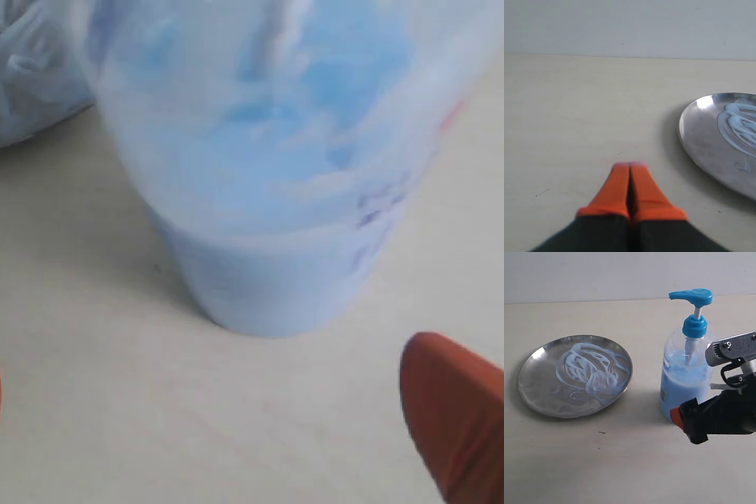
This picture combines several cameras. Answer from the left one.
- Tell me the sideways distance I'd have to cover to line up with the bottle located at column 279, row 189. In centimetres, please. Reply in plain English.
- The left-right offset of the bottle located at column 279, row 189 with respect to the end effector is 1.5 cm right.
